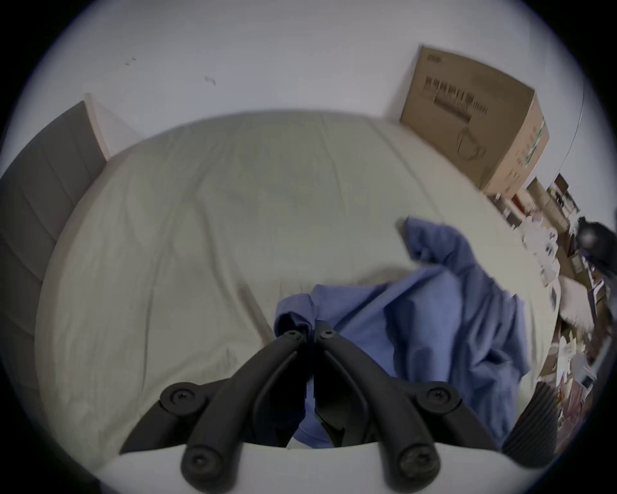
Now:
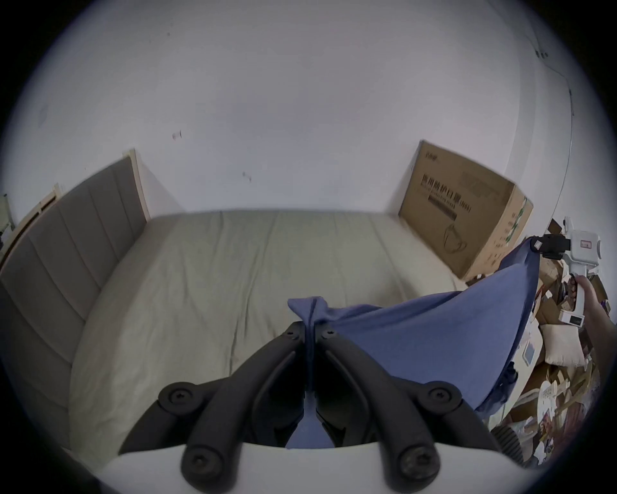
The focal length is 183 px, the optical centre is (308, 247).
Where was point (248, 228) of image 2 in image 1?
[210, 130]
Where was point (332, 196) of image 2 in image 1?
[317, 94]
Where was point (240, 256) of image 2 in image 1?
[195, 153]
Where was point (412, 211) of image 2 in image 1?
[417, 118]
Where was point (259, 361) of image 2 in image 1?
on the gripper
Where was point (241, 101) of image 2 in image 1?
out of view
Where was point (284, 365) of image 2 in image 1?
on the gripper
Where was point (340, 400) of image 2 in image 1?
on the gripper
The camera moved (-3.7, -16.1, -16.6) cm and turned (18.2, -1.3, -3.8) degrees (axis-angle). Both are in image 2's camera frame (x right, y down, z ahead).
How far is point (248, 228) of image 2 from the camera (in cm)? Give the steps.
Match in image 1: (210, 130)
Lens distortion: too large to triangulate
Depth by eye ≈ 74.4 cm
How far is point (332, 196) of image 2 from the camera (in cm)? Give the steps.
Match in image 1: (317, 94)
Lens distortion: too large to triangulate
Depth by eye ≈ 95.2 cm
